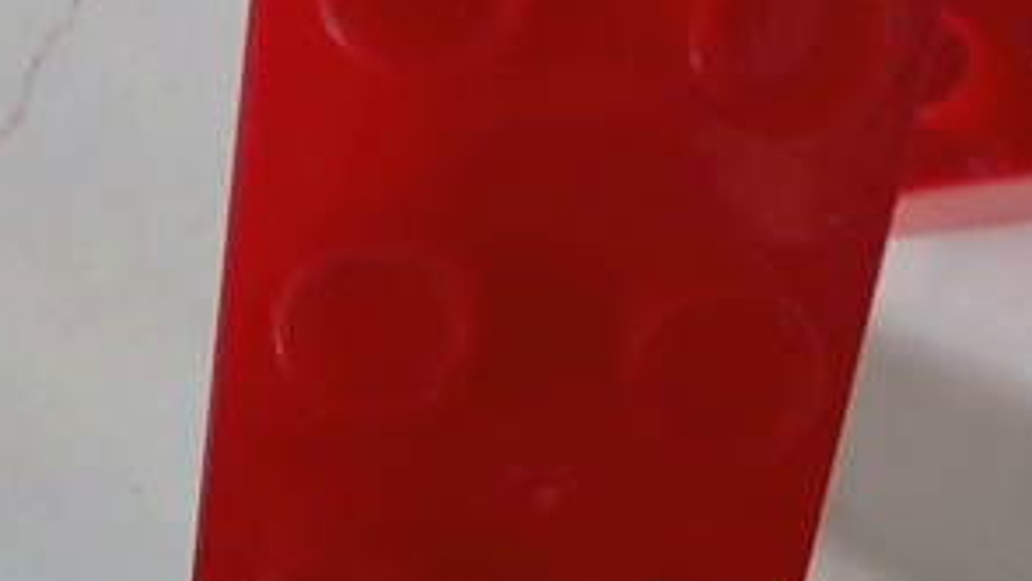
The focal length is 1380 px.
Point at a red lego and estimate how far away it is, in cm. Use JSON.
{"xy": [589, 68], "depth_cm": 6.3}
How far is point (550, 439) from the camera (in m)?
0.067
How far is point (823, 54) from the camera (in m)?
0.064
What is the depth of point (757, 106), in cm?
6.4
